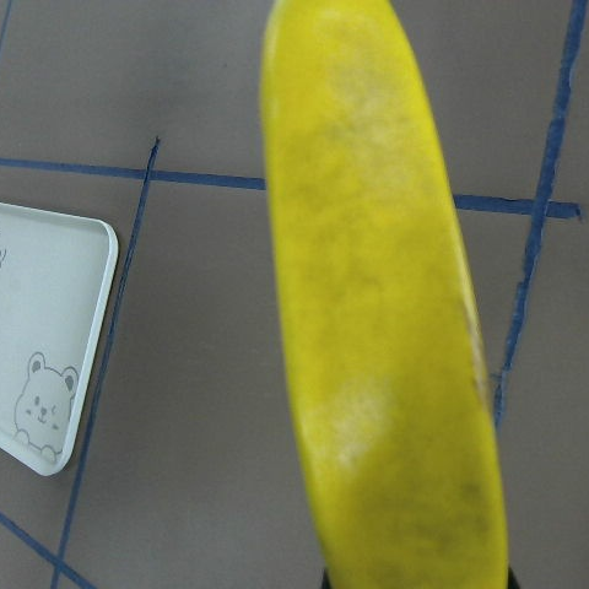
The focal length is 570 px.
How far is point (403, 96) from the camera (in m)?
0.114
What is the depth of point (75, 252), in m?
0.621
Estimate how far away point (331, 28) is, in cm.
11.5
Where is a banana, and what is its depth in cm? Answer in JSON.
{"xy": [387, 371], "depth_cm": 10.0}
